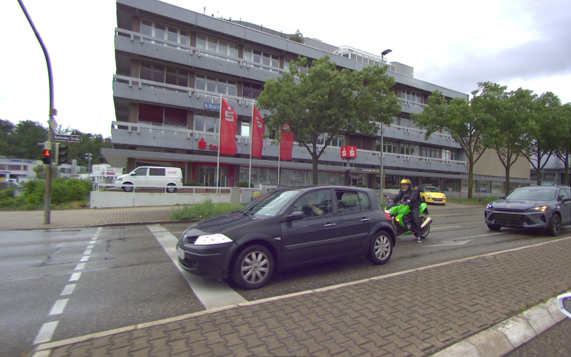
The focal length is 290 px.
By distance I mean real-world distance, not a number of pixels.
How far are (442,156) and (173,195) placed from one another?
42.7 meters

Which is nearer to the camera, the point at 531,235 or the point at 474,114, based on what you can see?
the point at 531,235

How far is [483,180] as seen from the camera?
185 feet

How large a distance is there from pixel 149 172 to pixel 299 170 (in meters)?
18.2

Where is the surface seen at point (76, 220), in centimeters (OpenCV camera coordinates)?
(-829, 148, 1150)

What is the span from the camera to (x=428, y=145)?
4730 centimetres

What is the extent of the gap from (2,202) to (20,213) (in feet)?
23.6

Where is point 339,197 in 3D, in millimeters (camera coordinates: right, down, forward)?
(1214, 385, 6847)

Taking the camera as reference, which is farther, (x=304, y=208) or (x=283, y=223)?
(x=304, y=208)

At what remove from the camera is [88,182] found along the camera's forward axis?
2076cm

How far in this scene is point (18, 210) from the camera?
14.7 m

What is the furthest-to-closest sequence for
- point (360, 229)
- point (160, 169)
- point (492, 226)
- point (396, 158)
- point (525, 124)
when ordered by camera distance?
point (396, 158), point (525, 124), point (160, 169), point (492, 226), point (360, 229)

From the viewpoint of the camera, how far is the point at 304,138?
647 inches

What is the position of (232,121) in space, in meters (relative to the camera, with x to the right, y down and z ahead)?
(-3.96, -4.04, 20.90)

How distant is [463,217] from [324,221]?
11.6 metres

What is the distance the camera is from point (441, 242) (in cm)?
738

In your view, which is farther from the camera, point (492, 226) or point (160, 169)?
point (160, 169)

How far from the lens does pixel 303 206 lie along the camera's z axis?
5728 millimetres

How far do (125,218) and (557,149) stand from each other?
52.6 metres

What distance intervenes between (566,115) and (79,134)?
141 ft

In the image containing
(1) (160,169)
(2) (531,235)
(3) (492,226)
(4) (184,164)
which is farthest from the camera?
(4) (184,164)

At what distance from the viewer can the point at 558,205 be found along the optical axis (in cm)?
925

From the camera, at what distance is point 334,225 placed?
488cm
